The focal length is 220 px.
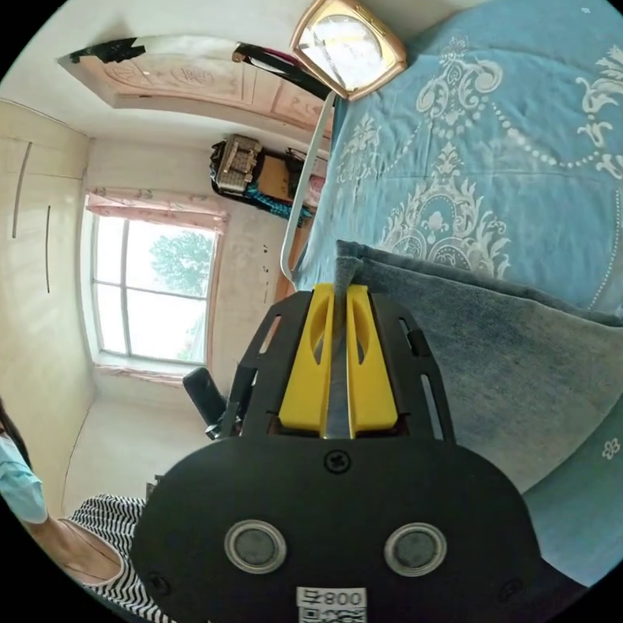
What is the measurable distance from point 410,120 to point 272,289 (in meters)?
4.088

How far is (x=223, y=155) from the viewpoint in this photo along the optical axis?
225.5cm

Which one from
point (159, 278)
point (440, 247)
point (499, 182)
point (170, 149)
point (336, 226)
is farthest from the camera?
point (159, 278)

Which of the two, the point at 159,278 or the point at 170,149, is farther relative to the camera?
the point at 159,278

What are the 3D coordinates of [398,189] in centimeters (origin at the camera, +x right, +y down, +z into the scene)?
(25.2, -36.2, 55.8)

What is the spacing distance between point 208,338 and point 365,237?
14.539 feet

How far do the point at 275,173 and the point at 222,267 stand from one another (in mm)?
1994

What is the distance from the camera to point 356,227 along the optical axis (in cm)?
76.5

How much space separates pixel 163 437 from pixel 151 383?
3.913 feet

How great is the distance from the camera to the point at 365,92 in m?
0.713

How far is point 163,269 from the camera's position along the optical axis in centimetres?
370.1

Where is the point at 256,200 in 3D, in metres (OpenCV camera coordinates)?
(-0.874, -1.638, 3.048)

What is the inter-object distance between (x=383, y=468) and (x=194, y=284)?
15.197ft

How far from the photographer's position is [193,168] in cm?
292.4

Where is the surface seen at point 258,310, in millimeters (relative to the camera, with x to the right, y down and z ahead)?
(-1085, -7, 4490)

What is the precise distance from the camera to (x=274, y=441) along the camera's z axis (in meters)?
0.053

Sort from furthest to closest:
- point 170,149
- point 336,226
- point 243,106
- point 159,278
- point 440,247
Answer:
point 159,278 → point 170,149 → point 243,106 → point 336,226 → point 440,247

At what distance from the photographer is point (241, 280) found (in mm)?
4148

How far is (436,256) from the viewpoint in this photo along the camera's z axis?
435 mm

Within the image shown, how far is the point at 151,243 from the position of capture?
11.122ft

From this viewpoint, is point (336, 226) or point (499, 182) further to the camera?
point (336, 226)

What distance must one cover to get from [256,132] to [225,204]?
1650mm

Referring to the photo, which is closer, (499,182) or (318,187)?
(499,182)
